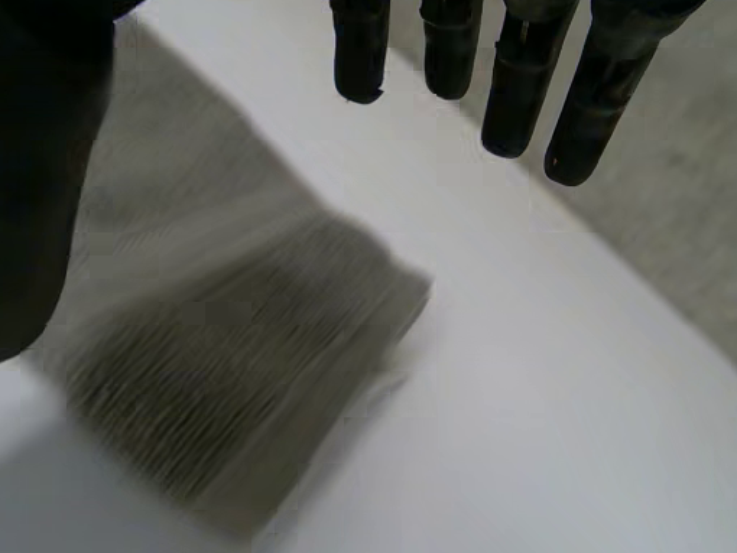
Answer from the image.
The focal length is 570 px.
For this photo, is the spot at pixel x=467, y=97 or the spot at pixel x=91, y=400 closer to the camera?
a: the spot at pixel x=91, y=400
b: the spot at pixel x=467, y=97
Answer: a
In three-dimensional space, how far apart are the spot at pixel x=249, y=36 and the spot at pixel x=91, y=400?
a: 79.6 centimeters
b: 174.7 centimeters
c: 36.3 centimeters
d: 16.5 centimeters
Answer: c
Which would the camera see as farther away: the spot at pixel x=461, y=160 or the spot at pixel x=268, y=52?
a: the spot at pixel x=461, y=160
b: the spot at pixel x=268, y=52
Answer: a
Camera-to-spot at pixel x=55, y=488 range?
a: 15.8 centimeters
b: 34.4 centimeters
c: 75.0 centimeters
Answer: a
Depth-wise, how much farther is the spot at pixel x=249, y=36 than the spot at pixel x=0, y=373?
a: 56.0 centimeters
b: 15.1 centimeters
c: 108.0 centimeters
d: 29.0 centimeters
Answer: d
